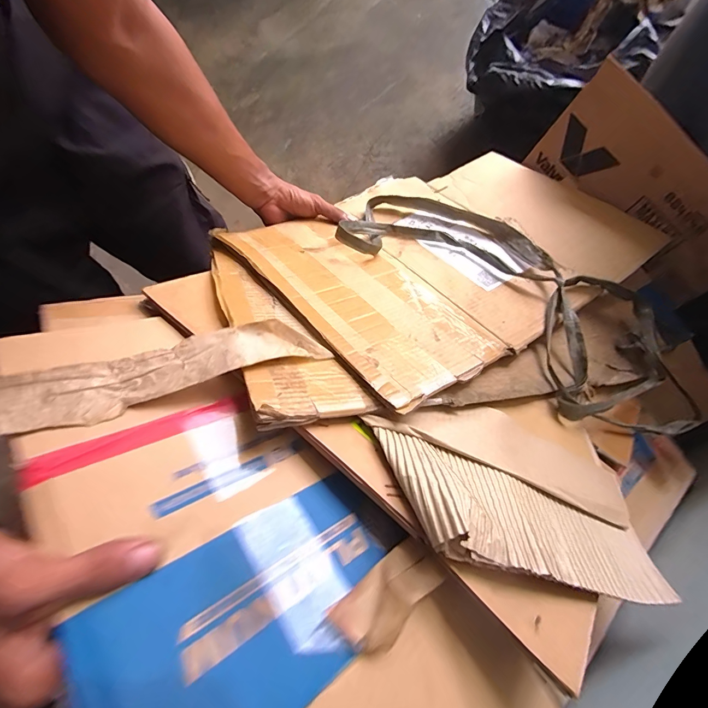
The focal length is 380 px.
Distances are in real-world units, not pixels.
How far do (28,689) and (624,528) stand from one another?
1.440 ft

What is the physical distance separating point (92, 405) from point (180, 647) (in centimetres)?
18.2

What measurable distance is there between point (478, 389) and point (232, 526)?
0.880 ft

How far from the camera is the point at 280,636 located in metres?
0.239

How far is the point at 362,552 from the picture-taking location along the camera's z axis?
29.2 cm

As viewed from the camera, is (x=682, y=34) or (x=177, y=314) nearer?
(x=177, y=314)

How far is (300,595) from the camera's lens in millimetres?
258

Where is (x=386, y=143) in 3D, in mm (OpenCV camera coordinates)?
(117, -744, 1349)

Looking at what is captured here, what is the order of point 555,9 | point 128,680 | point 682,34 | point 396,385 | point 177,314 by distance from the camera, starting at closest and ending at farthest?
point 128,680 < point 396,385 < point 177,314 < point 682,34 < point 555,9

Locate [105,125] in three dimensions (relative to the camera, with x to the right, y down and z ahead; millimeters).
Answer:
(-285, -262, 442)

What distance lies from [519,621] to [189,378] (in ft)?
1.008

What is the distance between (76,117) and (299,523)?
0.487m

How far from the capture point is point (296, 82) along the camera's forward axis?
1503mm

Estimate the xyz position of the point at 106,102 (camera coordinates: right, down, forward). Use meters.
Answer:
(-0.278, -0.283, 0.433)

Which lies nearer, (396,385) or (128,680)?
(128,680)

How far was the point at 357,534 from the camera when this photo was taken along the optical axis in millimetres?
302

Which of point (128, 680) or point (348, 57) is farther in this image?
point (348, 57)

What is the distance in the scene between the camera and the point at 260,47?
1576 millimetres

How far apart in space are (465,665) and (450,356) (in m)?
0.256

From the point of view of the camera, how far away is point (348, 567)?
28.1 cm

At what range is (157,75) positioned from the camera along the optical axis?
1.155 feet

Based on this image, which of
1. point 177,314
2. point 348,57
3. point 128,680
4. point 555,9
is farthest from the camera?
point 348,57

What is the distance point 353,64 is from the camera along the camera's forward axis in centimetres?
148.6
